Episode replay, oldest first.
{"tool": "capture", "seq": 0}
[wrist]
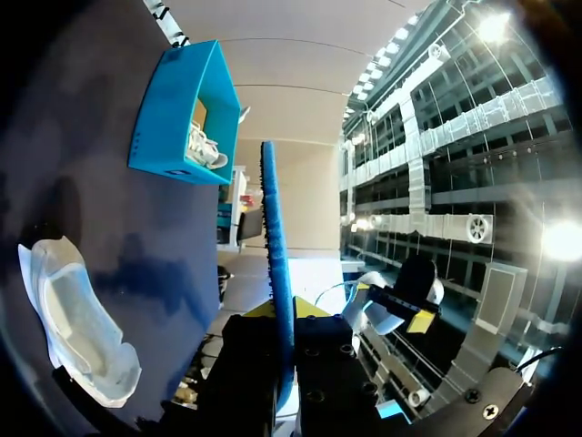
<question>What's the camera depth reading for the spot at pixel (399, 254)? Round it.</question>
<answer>Roughly 18 feet.</answer>
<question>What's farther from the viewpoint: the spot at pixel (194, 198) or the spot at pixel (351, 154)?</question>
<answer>That's the spot at pixel (351, 154).</answer>
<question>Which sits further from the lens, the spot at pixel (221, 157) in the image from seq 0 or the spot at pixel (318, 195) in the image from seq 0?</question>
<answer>I'd go with the spot at pixel (318, 195) in the image from seq 0.</answer>
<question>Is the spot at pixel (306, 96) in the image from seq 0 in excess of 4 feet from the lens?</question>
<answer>yes</answer>
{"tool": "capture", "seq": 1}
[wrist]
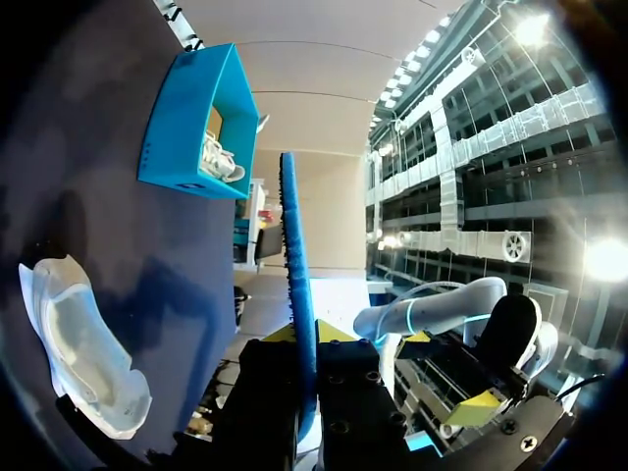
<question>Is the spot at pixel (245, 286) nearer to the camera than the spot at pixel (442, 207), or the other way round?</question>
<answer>The nearer one is the spot at pixel (245, 286).</answer>
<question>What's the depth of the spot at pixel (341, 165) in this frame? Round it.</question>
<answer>Its depth is about 9 feet.</answer>
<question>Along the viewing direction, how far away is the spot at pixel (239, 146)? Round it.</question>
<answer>I'd say 2 feet.</answer>
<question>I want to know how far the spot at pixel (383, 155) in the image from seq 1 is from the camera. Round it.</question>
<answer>Depth: 23 feet.</answer>
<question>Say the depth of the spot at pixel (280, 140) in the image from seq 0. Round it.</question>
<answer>I'd say 8 feet.</answer>
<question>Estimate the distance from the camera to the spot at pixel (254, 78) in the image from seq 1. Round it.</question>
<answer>It's 5 feet away.</answer>
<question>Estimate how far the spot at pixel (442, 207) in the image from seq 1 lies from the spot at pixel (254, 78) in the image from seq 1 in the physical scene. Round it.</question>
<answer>Best guess: 16 feet.</answer>
